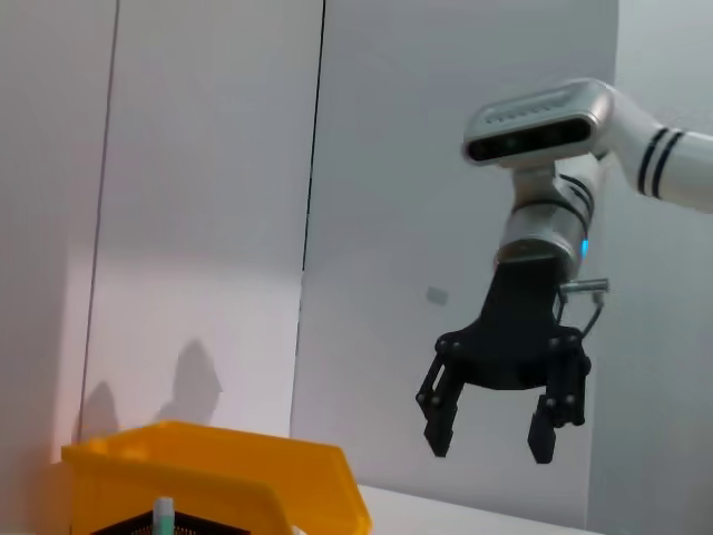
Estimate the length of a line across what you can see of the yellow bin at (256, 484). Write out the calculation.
Real size ≈ 22.8 cm
Opposite edges: (72, 478), (352, 478)
Size in pixels = 352 − 72 = 280 px
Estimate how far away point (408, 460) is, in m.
0.925
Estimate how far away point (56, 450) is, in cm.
58.5
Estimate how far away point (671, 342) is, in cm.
242.6
